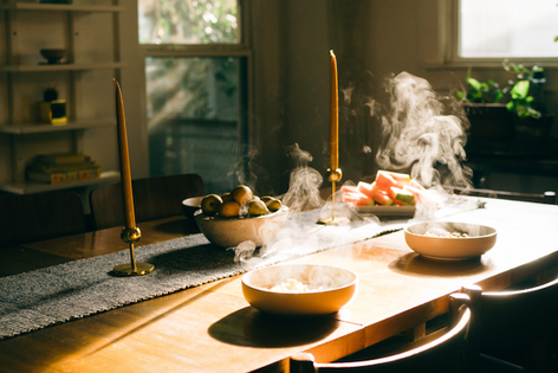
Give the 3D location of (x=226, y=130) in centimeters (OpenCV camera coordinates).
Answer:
(-32, -34, 430)

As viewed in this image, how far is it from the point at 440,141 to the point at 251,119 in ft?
5.80

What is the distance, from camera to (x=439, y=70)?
3.80m

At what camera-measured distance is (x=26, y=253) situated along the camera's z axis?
1.83 meters

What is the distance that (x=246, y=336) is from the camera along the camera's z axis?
1212 mm

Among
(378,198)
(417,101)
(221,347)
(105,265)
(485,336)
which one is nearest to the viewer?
(221,347)

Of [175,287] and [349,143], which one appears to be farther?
[349,143]

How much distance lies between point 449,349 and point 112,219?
142 centimetres

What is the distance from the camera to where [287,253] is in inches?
68.8

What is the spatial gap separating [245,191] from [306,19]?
2.79 metres

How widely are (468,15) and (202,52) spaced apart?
1.50 meters

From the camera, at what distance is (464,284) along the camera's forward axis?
1.49 m

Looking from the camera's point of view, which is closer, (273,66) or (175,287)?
(175,287)

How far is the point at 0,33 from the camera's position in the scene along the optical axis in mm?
3191

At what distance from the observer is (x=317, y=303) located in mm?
1235

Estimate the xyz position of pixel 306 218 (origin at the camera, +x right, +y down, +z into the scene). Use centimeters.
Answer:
(9, 10, 219)

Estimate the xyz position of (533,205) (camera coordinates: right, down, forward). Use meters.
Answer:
(0.87, 0.06, 2.40)

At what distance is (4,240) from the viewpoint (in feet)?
6.78

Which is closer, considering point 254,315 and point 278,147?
point 254,315

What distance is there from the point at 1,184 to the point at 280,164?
1825 mm

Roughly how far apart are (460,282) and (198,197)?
109cm

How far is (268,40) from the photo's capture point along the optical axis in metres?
4.40

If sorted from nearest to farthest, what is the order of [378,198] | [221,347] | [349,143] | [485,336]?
[221,347]
[485,336]
[378,198]
[349,143]
